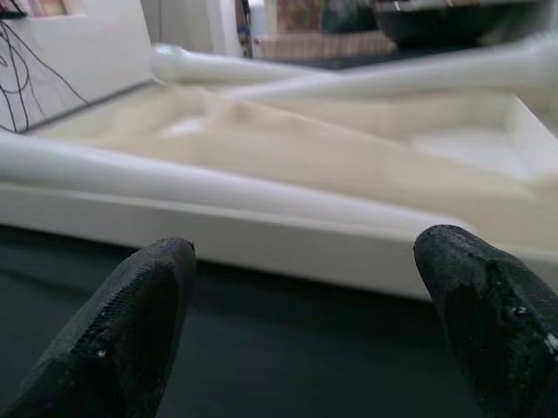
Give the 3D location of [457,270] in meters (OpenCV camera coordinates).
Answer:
(0.039, 0.015, 0.079)

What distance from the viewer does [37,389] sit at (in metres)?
0.05

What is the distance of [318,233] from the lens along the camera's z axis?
14.4 centimetres

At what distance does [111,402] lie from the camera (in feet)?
0.20

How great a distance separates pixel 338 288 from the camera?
0.544ft

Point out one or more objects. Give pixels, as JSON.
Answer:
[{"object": "tabletop", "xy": [288, 335]}]

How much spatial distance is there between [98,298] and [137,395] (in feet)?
0.06

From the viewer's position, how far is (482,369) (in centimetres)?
7.0

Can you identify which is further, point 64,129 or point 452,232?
point 64,129

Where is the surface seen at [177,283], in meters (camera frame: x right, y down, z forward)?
(-0.023, 0.018, 0.081)

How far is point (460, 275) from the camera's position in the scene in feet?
0.25

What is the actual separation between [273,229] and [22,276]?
0.15 metres

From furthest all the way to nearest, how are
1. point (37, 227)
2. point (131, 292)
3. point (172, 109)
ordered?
1. point (172, 109)
2. point (37, 227)
3. point (131, 292)

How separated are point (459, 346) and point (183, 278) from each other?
6.4cm

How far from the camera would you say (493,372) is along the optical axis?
6.7 cm

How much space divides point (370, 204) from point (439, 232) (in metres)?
0.05

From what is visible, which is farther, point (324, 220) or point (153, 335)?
point (324, 220)

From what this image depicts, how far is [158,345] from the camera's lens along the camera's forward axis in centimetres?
7.3
